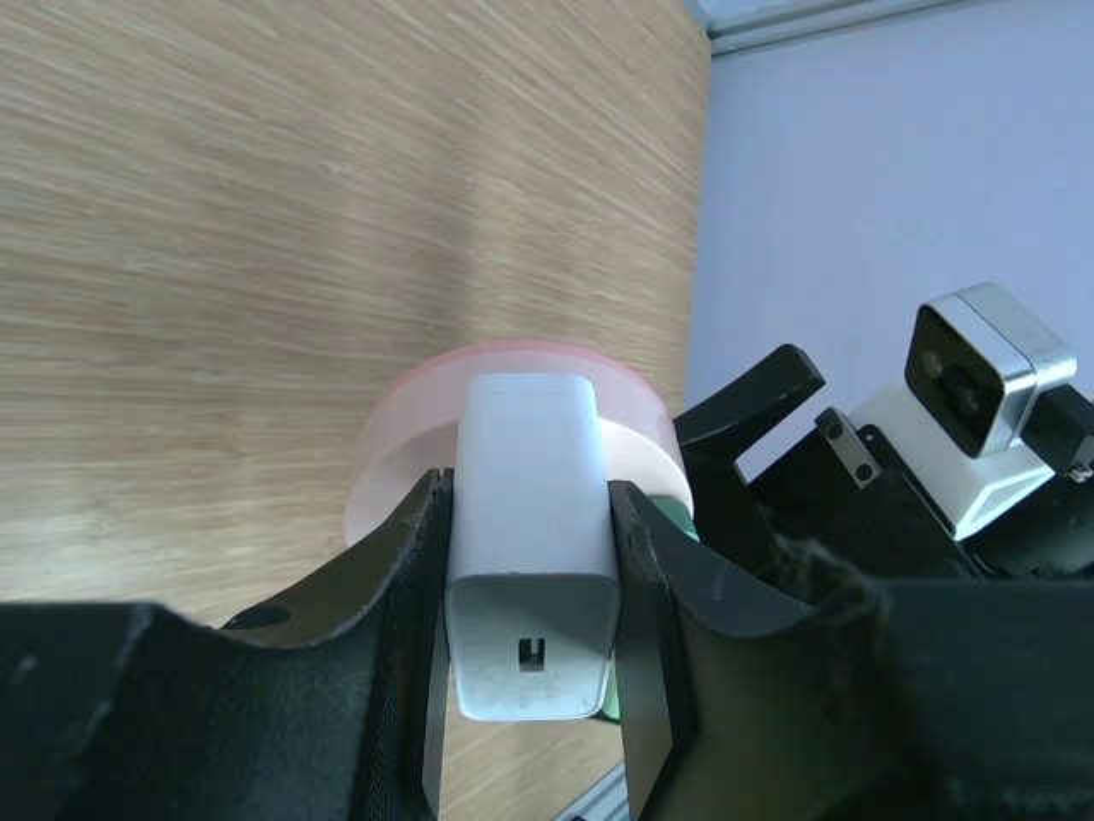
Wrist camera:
Query: Hey, how wide's the white plug?
1) 1.8 cm 2) 2.9 cm 3) 4.7 cm
Result: 2) 2.9 cm
Query: How long does the white plug measure from end to end?
1) 3.7 cm 2) 7.3 cm
Result: 2) 7.3 cm
